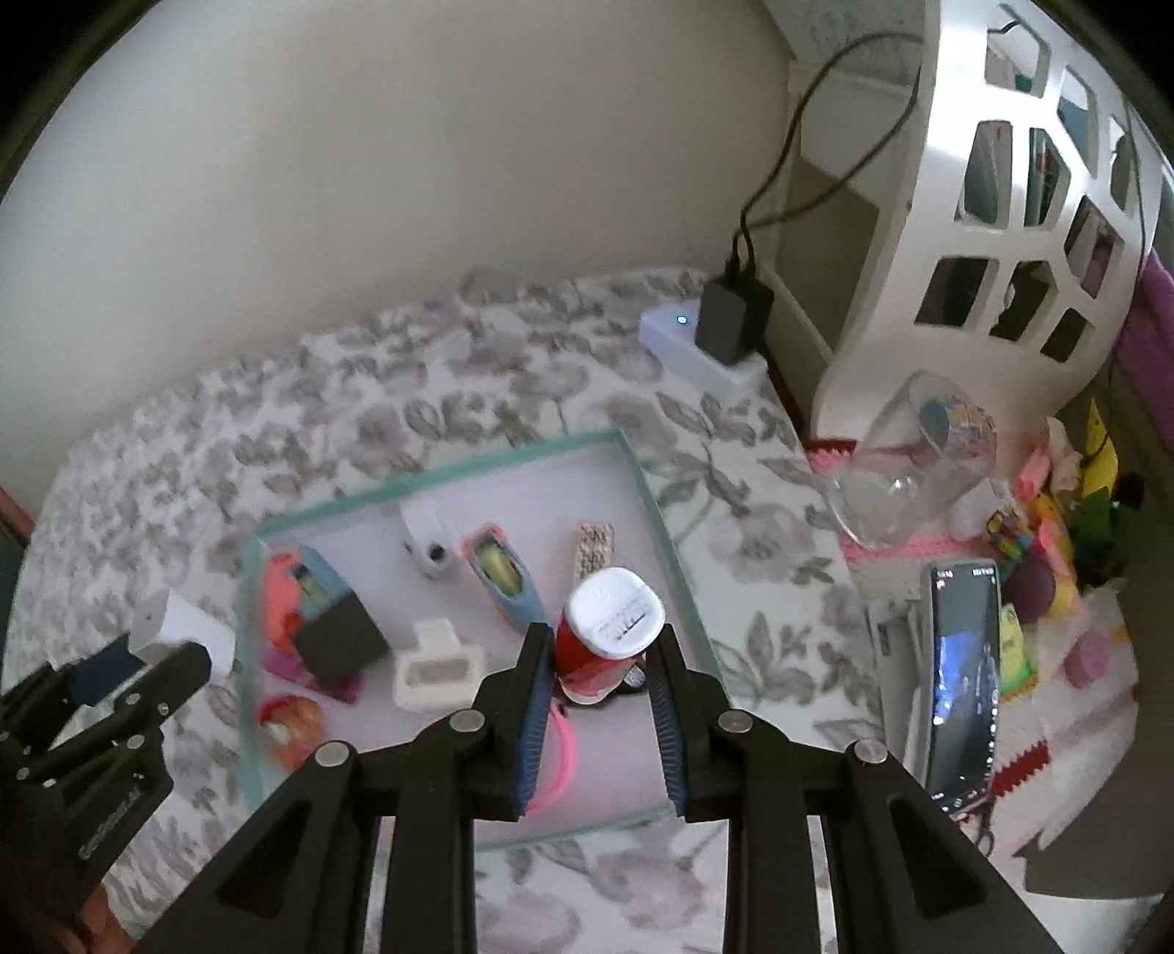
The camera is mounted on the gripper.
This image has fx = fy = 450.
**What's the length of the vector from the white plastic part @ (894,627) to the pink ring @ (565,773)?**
0.231 metres

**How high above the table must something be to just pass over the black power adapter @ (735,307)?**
0.100 metres

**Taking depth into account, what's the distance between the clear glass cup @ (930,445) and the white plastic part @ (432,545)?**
0.295 metres

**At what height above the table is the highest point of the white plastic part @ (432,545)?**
0.049 metres

